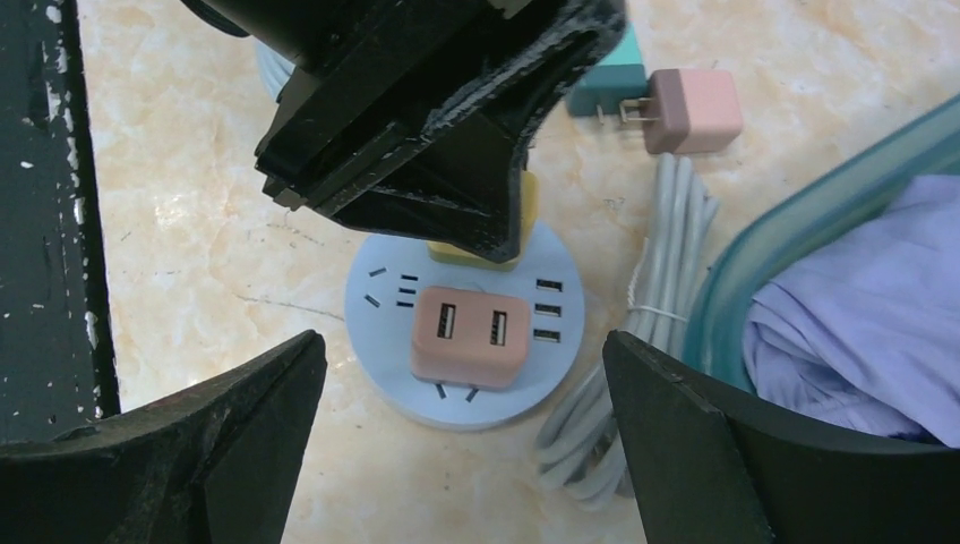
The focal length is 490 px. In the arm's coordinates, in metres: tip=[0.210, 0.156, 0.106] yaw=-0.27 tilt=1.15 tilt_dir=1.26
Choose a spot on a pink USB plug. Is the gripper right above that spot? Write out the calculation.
Pink USB plug: at (471, 325)
Spot straight below the gripper: (464, 349)
Error right in the image ≈ 0.003 m
Error up in the image ≈ 0.008 m
Image right, in the arm's axes = (cos(yaw), sin(yaw)) = (cos(-0.27), sin(-0.27)) = (0.964, -0.267)
Image up, in the arm's axes = (-sin(yaw), cos(yaw)) = (0.267, 0.964)
Move = error right * image right + error up * image up = 0.003 * (0.964, -0.267) + 0.008 * (0.267, 0.964) = (0.005, 0.007) m
Goal = tip + move = (0.210, 0.156) + (0.005, 0.007) = (0.215, 0.163) m
Length of the move = sqrt(0.005^2 + 0.007^2) = 0.009 m
Lined up (within 0.02 m)? 0.009 < 0.02, so yes
